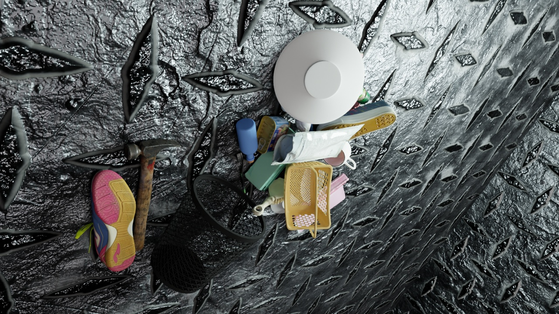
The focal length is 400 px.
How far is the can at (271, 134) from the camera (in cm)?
104.7
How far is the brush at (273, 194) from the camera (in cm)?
112.0
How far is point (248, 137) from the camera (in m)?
0.997
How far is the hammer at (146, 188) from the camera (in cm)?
94.7
